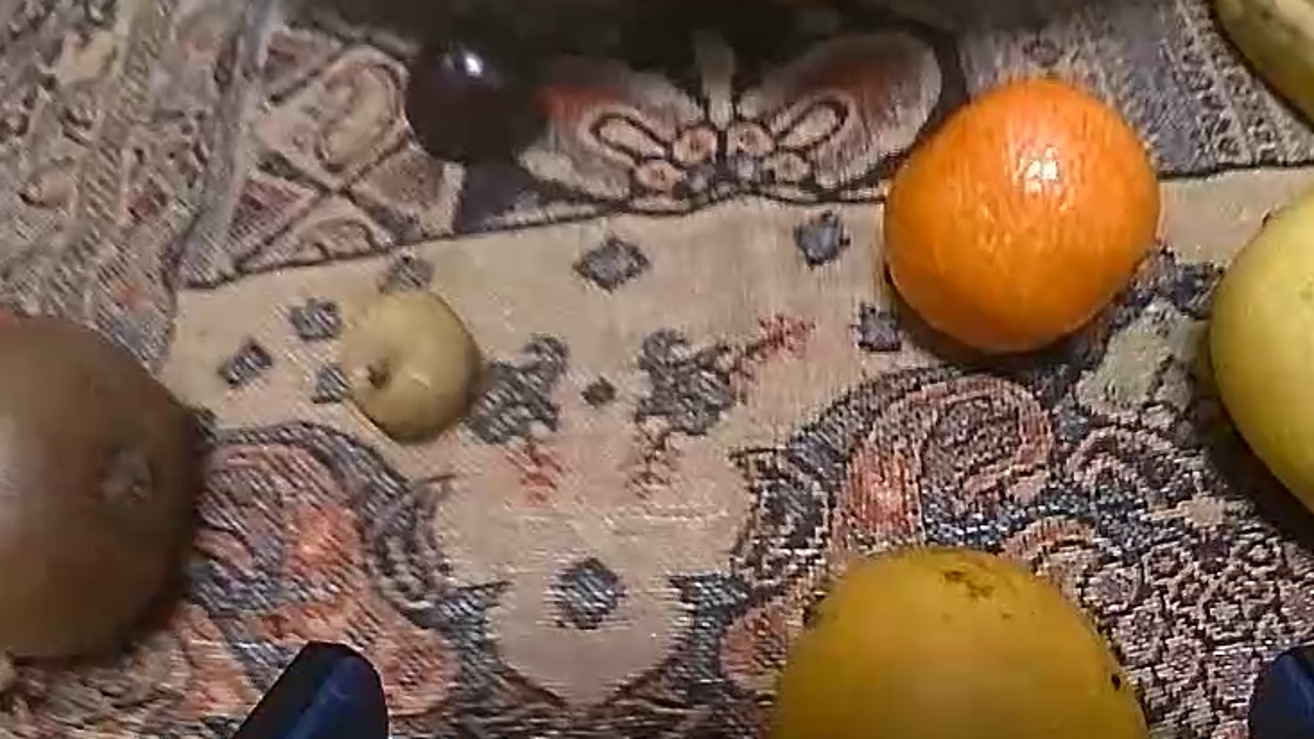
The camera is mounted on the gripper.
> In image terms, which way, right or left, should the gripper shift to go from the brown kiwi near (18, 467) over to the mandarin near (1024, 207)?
Right
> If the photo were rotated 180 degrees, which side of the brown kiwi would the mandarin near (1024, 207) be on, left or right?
Left
